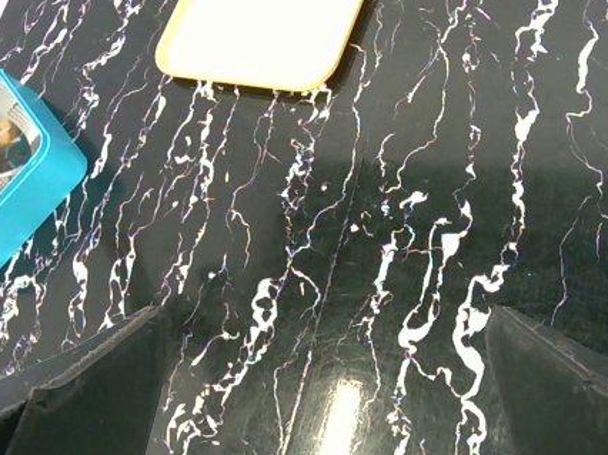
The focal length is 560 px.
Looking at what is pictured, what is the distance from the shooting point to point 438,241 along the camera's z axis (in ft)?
1.386

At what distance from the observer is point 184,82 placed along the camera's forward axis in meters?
0.599

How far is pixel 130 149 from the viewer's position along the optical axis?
598 millimetres

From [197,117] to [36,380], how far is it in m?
0.500

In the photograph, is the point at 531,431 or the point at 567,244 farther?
the point at 567,244

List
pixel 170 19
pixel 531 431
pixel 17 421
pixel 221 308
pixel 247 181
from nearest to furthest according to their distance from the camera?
1. pixel 17 421
2. pixel 531 431
3. pixel 221 308
4. pixel 247 181
5. pixel 170 19

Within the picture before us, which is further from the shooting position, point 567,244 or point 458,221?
point 458,221

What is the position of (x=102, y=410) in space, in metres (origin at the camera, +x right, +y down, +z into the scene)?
(-0.039, 0.035, 0.109)

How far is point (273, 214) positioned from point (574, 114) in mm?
255

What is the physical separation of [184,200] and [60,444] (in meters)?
0.460

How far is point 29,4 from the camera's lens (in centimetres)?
77.7

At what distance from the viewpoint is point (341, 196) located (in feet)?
1.548

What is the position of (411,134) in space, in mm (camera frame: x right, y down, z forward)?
(90, -77, 465)

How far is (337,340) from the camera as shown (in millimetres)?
429

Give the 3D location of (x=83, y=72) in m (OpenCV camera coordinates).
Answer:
(-0.260, -0.183, 0.677)

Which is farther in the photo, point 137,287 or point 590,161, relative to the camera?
point 137,287

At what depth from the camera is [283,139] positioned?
51.9cm

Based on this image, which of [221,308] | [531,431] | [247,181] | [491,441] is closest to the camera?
[531,431]

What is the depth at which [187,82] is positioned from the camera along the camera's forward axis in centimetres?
59.8

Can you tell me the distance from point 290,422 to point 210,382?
81 millimetres

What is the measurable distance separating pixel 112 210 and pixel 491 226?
1.230 ft

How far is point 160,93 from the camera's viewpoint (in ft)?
1.997

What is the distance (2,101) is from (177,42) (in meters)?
0.222
